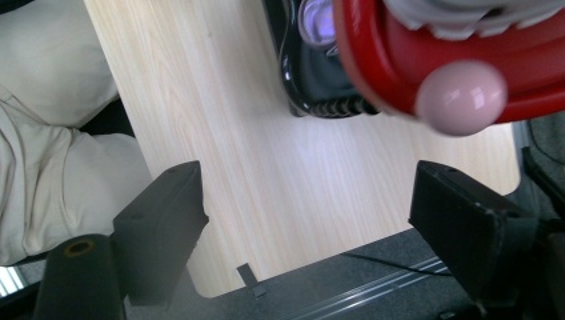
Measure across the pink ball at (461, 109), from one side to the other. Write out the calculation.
True span ≈ 2.9 cm
Opposite edges: (461, 62), (461, 135)
Span in pixels = 135 - 62 = 73 px
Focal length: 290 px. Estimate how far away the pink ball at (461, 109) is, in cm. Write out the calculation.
Distance from the camera = focal length · true span / span in pixels = 290 · 2.9 / 73 = 11.5 cm
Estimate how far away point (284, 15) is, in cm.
41.4
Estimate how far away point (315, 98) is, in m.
0.347
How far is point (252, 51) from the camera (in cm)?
42.9
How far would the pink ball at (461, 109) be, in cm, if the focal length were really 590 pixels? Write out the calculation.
Distance from the camera = focal length · true span / span in pixels = 590 · 2.9 / 73 = 23.4 cm
